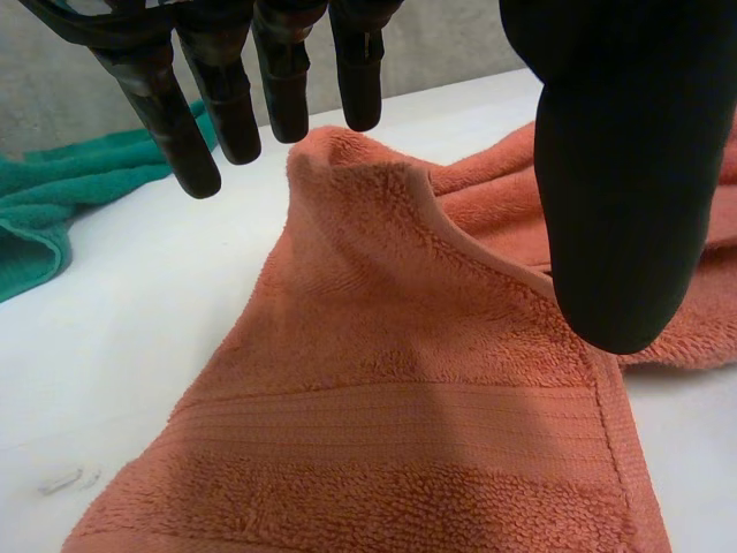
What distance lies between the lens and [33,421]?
8.47 inches

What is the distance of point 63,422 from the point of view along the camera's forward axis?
21.1 centimetres

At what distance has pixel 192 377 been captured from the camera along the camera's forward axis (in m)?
0.222

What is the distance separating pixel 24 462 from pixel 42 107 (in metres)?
0.590

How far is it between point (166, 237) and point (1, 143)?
44.3cm

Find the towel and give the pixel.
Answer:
(380, 393)

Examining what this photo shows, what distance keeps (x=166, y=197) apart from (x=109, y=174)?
0.240ft

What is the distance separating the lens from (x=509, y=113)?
507 mm

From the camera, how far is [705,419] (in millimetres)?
158

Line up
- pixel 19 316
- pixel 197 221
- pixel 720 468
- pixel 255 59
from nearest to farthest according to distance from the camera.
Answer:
pixel 720 468
pixel 19 316
pixel 197 221
pixel 255 59

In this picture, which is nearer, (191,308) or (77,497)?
(77,497)

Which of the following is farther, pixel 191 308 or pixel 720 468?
pixel 191 308

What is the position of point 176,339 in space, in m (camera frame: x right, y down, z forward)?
(-0.107, 0.033, 0.251)

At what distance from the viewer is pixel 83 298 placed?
12.02 inches

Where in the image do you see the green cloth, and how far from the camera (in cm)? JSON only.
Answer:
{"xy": [46, 212], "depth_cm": 38.2}

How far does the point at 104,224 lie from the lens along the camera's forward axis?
420 mm

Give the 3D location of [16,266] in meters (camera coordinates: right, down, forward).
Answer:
(-0.276, -0.011, 0.350)

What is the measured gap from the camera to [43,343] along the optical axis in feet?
0.880

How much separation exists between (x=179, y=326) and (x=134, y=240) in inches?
6.17
